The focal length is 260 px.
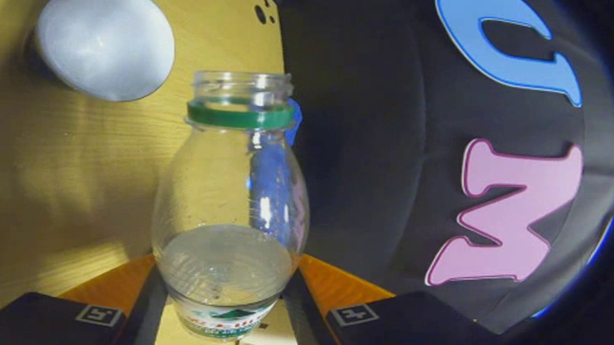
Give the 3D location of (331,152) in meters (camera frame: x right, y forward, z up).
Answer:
(0.049, 0.485, 0.042)

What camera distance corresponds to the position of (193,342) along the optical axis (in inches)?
8.85

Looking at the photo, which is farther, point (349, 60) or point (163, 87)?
point (349, 60)

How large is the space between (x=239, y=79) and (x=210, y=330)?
147mm

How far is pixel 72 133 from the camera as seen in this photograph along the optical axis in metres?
0.094

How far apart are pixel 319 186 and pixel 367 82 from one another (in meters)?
0.247

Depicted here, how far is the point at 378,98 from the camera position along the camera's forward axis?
43.5cm

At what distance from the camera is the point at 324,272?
0.122m

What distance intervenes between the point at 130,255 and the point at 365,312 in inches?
6.46

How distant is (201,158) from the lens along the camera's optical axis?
0.080 metres

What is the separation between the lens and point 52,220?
0.080 m

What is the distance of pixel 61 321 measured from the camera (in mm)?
35

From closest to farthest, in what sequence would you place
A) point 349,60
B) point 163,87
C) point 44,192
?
point 44,192
point 163,87
point 349,60

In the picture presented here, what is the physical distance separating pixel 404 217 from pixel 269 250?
40.4 cm

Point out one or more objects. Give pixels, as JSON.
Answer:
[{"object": "teacup", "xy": [104, 40]}, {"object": "clear water bottle", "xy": [230, 186]}]

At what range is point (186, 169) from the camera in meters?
0.082

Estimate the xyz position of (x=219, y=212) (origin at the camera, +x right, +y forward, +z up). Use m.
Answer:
(-0.030, 0.083, -0.016)

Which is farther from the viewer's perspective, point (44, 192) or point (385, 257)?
point (385, 257)
